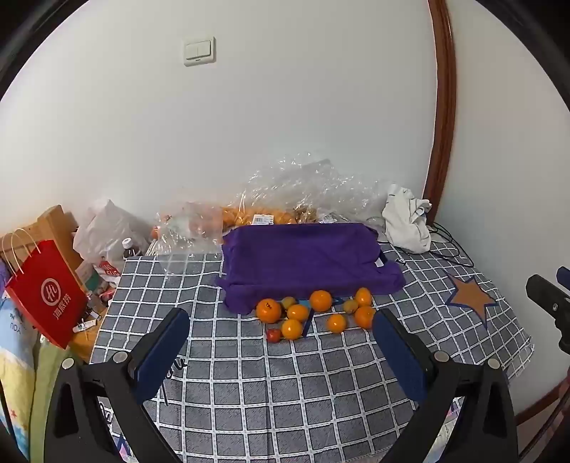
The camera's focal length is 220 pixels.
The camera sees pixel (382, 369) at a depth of 27 centimetres.
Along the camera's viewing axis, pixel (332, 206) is 61 centimetres out.
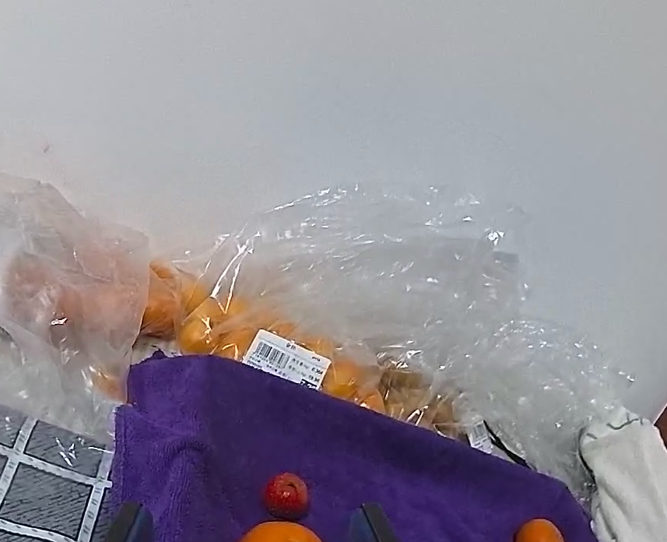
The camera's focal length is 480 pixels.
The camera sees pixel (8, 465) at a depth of 16 centimetres.
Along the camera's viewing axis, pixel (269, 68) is 37 centimetres out.
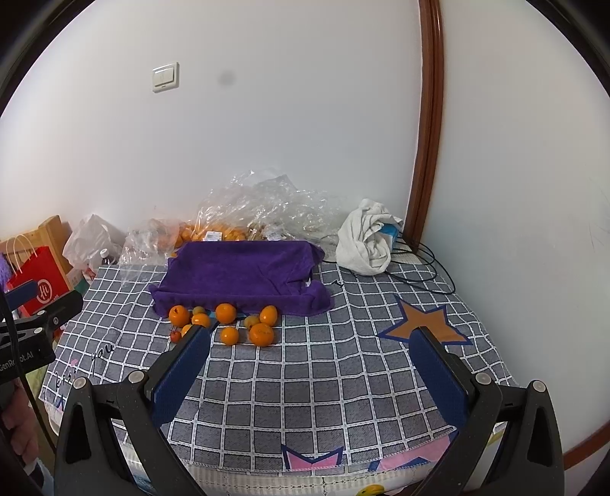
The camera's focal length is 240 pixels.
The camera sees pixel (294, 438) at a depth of 25 centimetres.
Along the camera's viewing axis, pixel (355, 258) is 52 centimetres out.
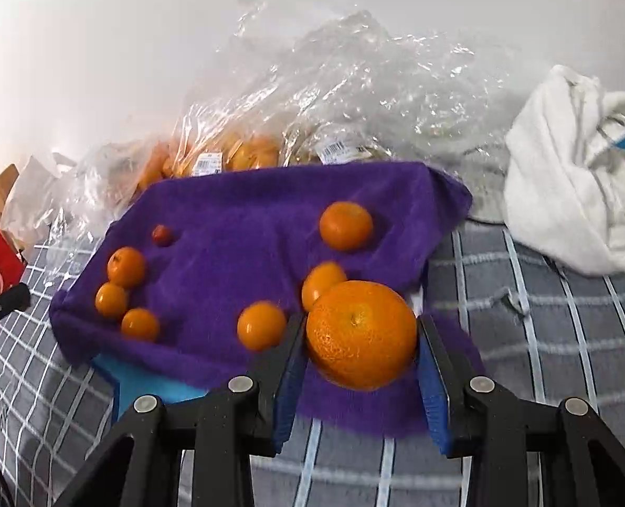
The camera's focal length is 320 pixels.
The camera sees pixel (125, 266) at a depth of 27 centimetres.
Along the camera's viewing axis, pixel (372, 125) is 32 centimetres out.
